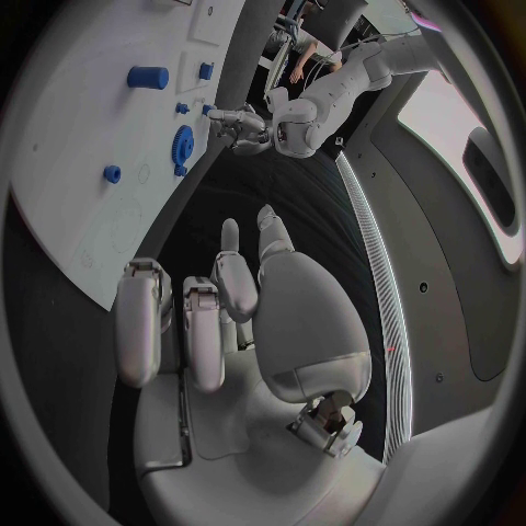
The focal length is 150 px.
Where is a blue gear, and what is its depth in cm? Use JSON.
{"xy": [183, 141], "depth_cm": 20.5}
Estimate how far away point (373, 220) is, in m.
1.461
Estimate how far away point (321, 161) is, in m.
2.055
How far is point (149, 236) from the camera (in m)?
0.236
